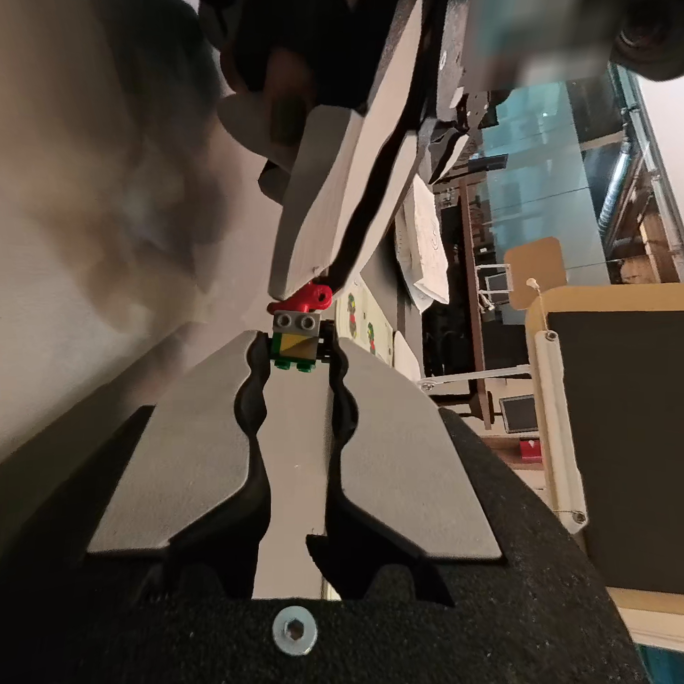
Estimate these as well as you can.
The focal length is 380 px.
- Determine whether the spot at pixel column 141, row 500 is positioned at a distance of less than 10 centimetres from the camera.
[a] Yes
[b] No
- [a]
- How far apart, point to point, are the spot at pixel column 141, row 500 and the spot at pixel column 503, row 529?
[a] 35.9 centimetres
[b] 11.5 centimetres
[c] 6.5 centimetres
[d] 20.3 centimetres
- [c]
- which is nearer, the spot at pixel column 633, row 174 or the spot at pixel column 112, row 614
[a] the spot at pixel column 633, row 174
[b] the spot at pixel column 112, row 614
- [b]
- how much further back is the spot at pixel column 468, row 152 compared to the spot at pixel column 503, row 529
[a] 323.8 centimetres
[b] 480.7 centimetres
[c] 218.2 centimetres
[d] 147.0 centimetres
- [b]
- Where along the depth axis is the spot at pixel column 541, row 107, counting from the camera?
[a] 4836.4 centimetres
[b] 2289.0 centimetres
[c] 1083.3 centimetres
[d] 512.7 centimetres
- [d]
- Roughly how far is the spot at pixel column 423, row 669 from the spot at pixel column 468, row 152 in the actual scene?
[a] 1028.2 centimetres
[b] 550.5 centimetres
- [b]
